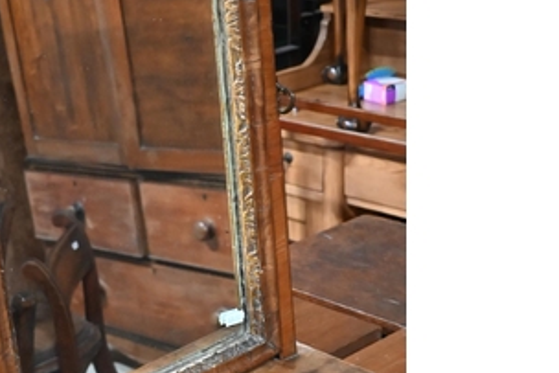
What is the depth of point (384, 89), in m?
2.090
